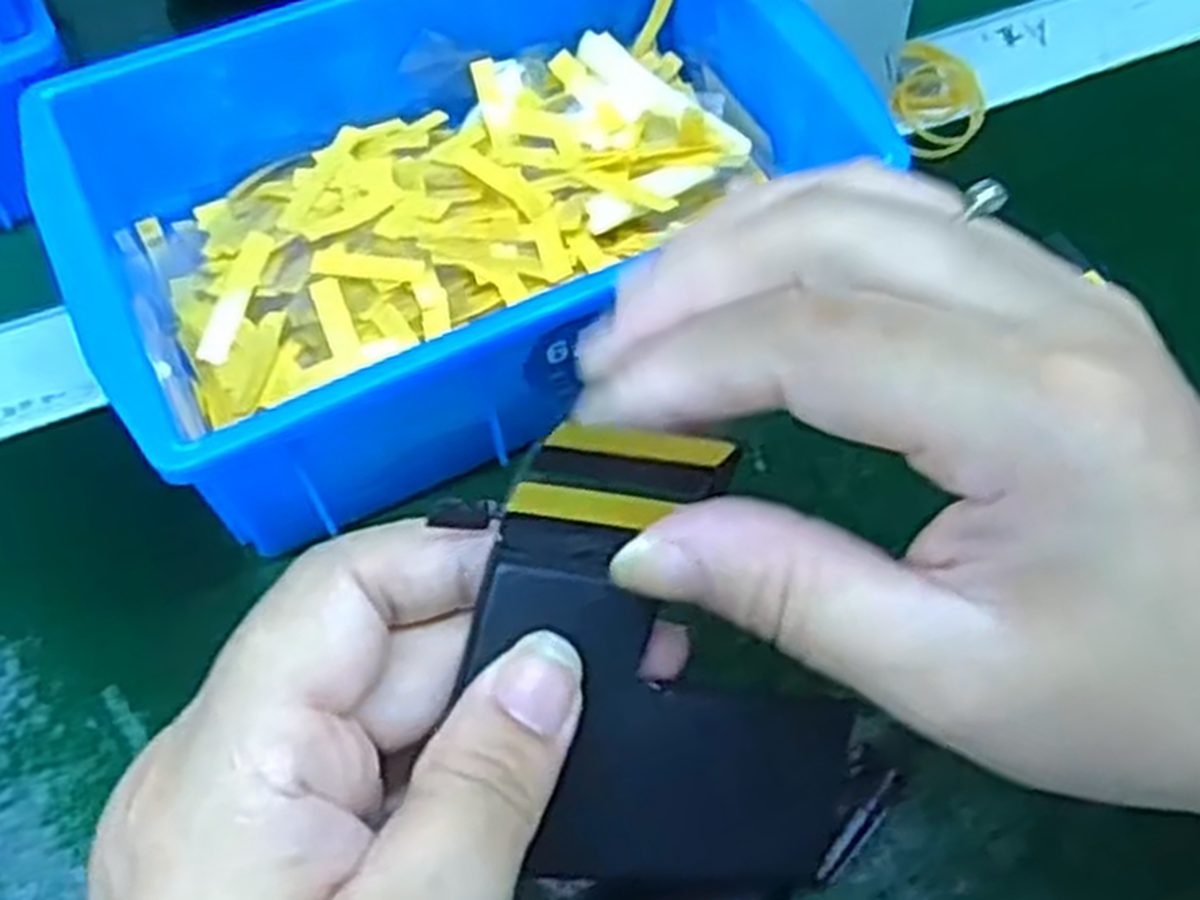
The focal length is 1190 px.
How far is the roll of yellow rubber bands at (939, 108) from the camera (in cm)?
40.6
